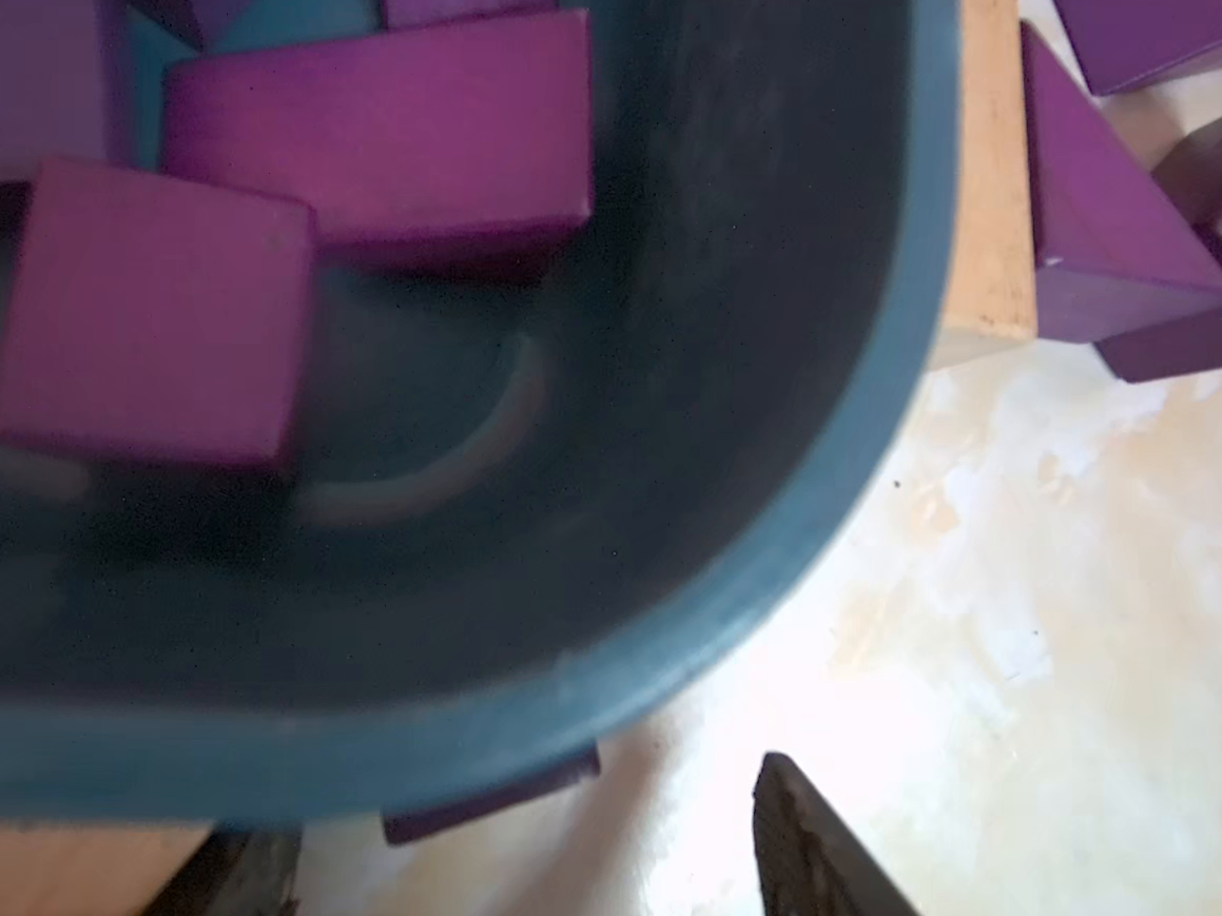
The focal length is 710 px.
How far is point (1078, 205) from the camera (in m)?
0.110
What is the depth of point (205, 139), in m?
0.103
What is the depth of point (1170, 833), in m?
0.129
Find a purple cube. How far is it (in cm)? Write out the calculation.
Location: (162, 290)
Edge pixels: (131, 463), (182, 181)
Size in the image = sqrt((182 - 131)**2 + (463 - 181)**2) = 287 px
Real size ~ 2.9 cm
Distance = focal length * real size / size in the image = 710 * 2.9 / 287 = 7.2 cm
